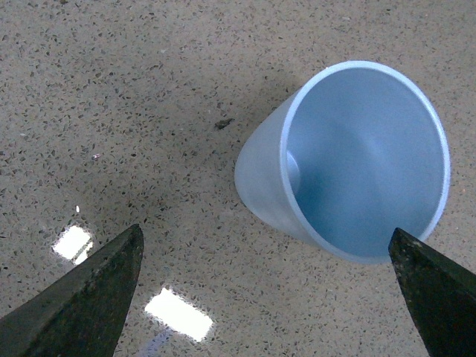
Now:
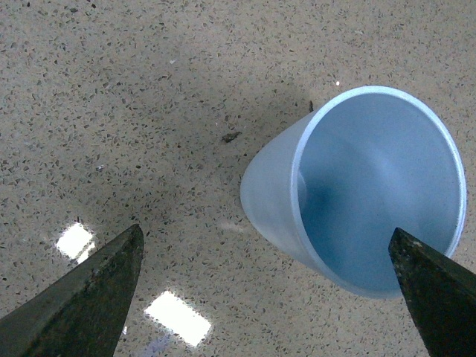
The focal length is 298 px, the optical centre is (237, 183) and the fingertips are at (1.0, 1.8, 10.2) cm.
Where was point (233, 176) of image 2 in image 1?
[227, 162]
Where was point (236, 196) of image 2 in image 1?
[231, 181]
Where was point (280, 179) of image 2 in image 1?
[269, 155]
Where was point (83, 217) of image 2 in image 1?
[81, 205]
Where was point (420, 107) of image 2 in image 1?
[403, 80]
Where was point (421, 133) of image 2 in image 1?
[404, 108]
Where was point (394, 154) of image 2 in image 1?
[381, 131]
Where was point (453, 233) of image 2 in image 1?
[437, 204]
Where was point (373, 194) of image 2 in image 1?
[363, 171]
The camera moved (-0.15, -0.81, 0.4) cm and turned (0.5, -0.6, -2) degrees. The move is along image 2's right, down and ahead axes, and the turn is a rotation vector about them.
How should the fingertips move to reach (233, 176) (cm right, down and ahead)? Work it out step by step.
In image 1: (227, 162)
Lens distortion: small
Without the rotation = (227, 162) rotated by (-0.5, 0.6, 2) degrees = (231, 164)
Shift in y = 164 − 176 = -12 px
Pixels from centre = 164 − 183 = -19 px
Depth = (focal length × move down − pixels from centre × move ahead) ÷ shift = (298 × (-0.81) − (-19) × 0.4) ÷ (-12) = (-241.38 − (-7.6)) ÷ (-12) = -233.78 ÷ (-12) = 19.5 cm
Right of the camera = (x − centre x) × depth ÷ focal length = (233 − 237) × 19.5 ÷ 298 = -0.3 cm
Down from the camera = (y − centre y) × depth ÷ focal length = (176 − 183) × 19.5 ÷ 298 = -0.5 cm
From the fingertips = (right, down, depth) − fingertips = (-0.3, -0.5, 19.5) − (1.0, 1.8, 10.2) = (-1.3, -2.3, 9.3) cm
Between the fingers? no
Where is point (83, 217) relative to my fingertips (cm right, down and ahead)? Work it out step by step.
In image 1: (81, 205)
Lens distortion: small
Without the rotation = (81, 205) rotated by (-0.5, 0.6, 2) degrees = (84, 202)
Shift in y = 202 − 217 = -15 px
Pixels from centre = 202 − 183 = 19 px
Depth = (focal length × move down − pixels from centre × move ahead) ÷ shift = (298 × (-0.81) − 19 × 0.4) ÷ (-15) = (-241.38 − 7.6) ÷ (-15) = -248.98 ÷ (-15) = 16.6 cm
Right of the camera = (x − centre x) × depth ÷ focal length = (83 − 237) × 16.6 ÷ 298 = -8.6 cm
Down from the camera = (y − centre y) × depth ÷ focal length = (217 − 183) × 16.6 ÷ 298 = 1.9 cm
From the fingertips = (right, down, depth) − fingertips = (-8.6, 1.9, 16.6) − (1.0, 1.8, 10.2) = (-9.6, 0.1, 6.4) cm
Between the fingers? no
